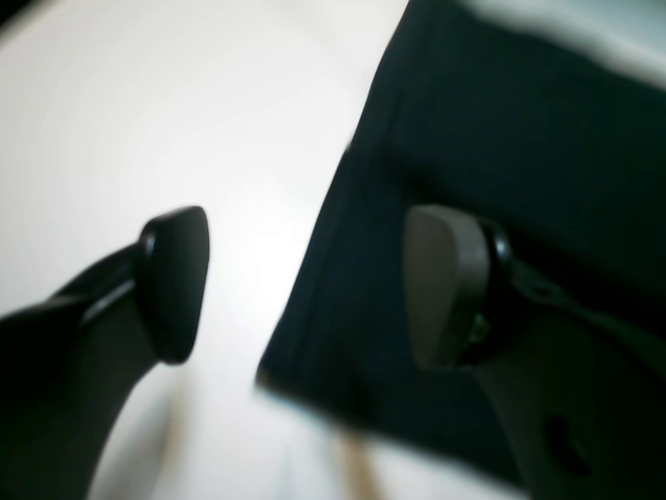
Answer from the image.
Prompt: What's the camera's distance to the spot at (55, 153) in mm? Tell me briefly.
Response: Relative to the camera, the spot at (55, 153) sits at a depth of 232 mm.

Prompt: How far is the spot at (326, 358) from me, looking through this camera in mm? Tell me briefly.
Response: In this image, the depth of the spot at (326, 358) is roughly 194 mm.

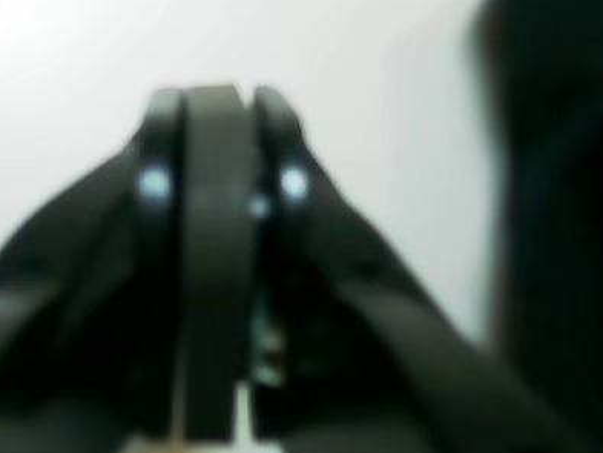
Prompt: What's the camera's distance to the spot at (500, 433) in mm? Tell me briefly.
Response: Relative to the camera, the spot at (500, 433) sits at a depth of 68 mm.

Prompt: How far is the spot at (459, 94) from me, looking through this camera in mm? Tell me briefly.
Response: In this image, the depth of the spot at (459, 94) is roughly 199 mm.

